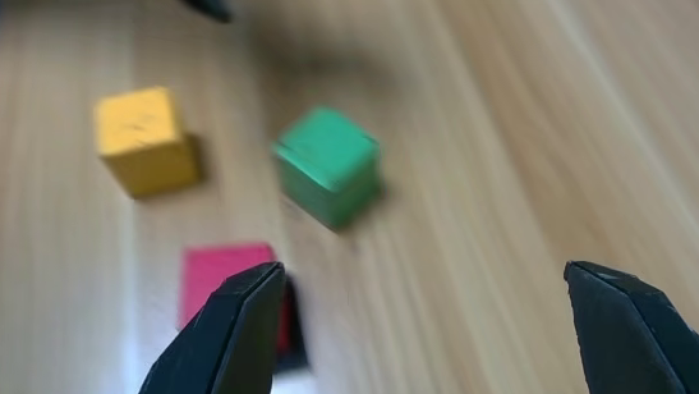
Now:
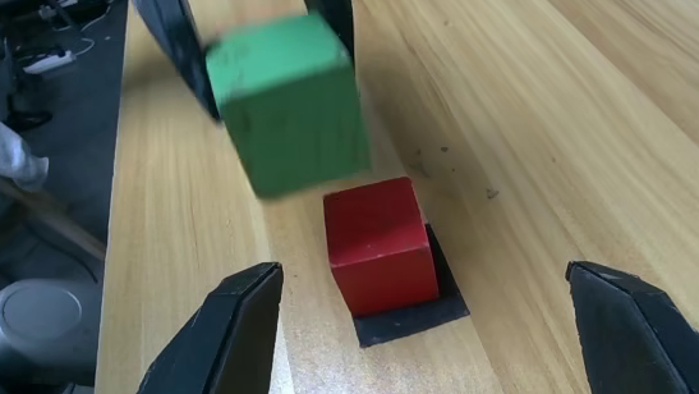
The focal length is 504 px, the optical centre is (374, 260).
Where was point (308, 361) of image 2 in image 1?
hidden
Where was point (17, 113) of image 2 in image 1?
out of view
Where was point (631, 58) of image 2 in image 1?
[517, 110]
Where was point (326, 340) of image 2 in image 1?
hidden
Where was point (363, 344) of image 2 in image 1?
hidden
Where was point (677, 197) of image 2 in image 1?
[518, 265]
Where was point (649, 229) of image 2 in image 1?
[488, 293]
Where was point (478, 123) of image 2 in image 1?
hidden
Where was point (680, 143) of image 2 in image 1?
[533, 211]
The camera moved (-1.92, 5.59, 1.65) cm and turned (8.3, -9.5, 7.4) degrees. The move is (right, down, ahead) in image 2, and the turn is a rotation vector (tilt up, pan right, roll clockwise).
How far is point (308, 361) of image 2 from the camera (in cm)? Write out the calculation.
In image 1: hidden, so can't triangulate
Estimated depth: about 21.5 cm
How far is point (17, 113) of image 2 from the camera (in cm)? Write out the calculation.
In image 1: out of view, so can't triangulate
Estimated depth: about 200.3 cm
